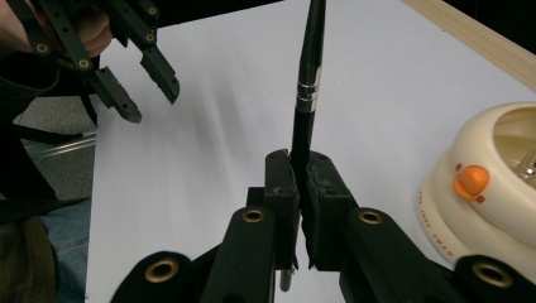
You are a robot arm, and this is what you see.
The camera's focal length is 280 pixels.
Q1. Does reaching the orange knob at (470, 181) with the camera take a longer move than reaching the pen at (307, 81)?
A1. yes

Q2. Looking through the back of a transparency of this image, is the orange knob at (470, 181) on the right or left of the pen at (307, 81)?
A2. left

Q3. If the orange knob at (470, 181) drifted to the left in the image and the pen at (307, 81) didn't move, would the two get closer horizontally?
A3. yes

